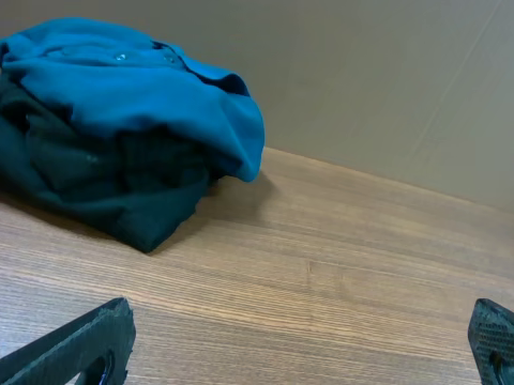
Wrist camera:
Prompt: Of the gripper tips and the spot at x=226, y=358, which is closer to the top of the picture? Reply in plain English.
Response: The gripper tips are closer to the top edge than the spot at x=226, y=358.

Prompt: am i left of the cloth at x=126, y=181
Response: nope

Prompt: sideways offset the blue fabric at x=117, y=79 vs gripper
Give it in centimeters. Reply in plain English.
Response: Looks like 17.5 cm to the left.

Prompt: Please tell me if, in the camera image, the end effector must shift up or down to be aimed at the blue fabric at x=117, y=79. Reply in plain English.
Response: It's up.

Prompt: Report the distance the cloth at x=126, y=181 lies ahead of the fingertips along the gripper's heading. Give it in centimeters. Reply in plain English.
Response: Roughly 22.4 cm.

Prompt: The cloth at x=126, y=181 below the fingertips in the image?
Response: Nope.

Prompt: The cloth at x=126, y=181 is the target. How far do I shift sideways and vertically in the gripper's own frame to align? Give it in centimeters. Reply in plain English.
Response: Move 16.6 cm to the left and 6.0 cm down.

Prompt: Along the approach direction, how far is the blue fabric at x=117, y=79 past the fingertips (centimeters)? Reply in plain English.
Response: 26.3 cm or so.

